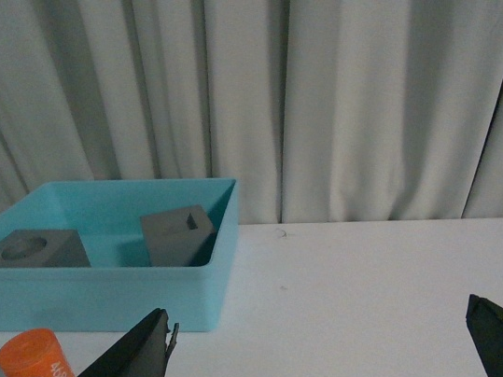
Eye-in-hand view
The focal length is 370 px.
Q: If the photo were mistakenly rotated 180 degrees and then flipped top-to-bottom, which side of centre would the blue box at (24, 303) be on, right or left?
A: right
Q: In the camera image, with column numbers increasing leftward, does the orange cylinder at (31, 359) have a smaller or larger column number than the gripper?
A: larger
